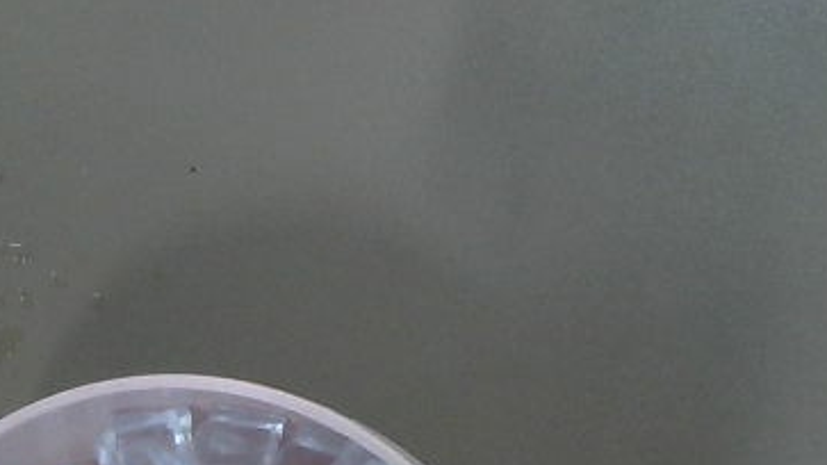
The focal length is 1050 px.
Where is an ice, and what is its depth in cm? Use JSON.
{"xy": [235, 441], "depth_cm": 30.5}
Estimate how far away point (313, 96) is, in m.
0.37
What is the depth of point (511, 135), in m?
0.36
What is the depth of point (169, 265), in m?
0.37
